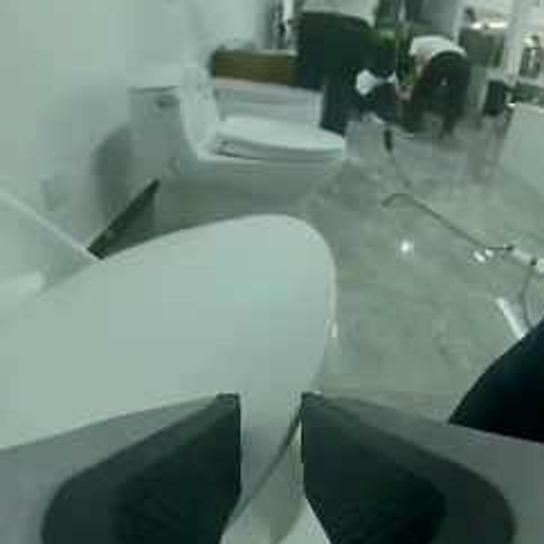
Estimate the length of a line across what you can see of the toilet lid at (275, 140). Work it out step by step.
Physical size ~ 42.0 cm
Edges: (215, 133), (344, 149)
Apparent size = sqrt((344 - 215)**2 + (149 - 133)**2) = 130 px
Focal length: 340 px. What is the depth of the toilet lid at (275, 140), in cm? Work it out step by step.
Distance = focal length * physical size / apparent size = 340 * 42.0 / 130 = 109.8 cm
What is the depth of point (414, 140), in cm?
301.0
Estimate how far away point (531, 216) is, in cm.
181.8
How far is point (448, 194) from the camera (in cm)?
196.3
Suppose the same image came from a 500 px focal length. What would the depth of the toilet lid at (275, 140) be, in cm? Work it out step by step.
Distance = focal length * physical size / apparent size = 500 * 42.0 / 130 = 161.5 cm
